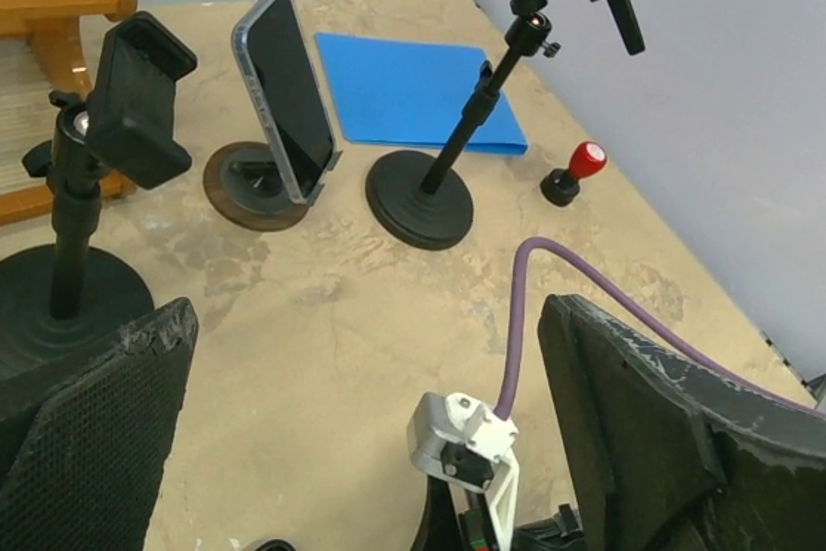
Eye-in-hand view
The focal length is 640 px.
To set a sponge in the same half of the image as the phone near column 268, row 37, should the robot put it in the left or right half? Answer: left
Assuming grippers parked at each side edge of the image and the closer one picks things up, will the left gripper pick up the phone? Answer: yes
